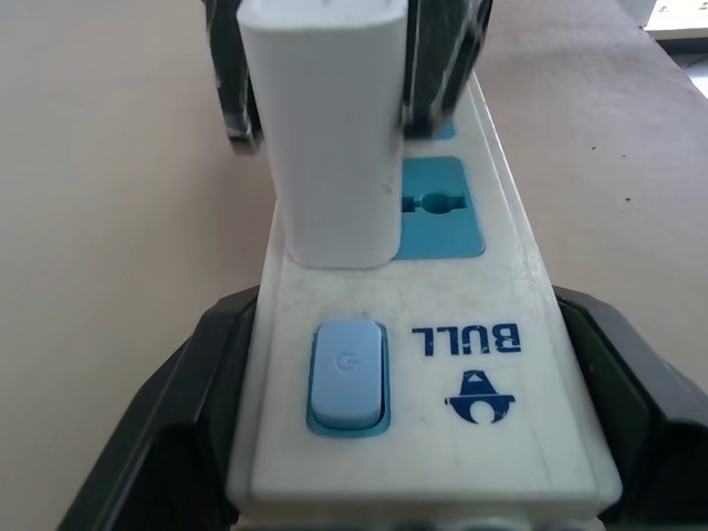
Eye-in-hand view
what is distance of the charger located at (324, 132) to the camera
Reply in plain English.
About 0.065 m from the camera.
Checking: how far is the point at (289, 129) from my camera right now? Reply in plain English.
Estimated at 0.064 m.
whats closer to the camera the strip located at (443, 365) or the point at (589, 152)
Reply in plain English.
Closer: the strip located at (443, 365)
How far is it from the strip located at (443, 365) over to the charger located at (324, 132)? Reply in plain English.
Roughly 0.043 m in a straight line.
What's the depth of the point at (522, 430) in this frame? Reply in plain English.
It's 0.068 m away.
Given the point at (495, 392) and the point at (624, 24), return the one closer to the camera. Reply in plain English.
The nearer one is the point at (495, 392).
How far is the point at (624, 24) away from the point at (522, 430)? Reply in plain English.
It's about 0.251 m.
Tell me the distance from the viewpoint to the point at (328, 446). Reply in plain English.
Close to 0.067 m.
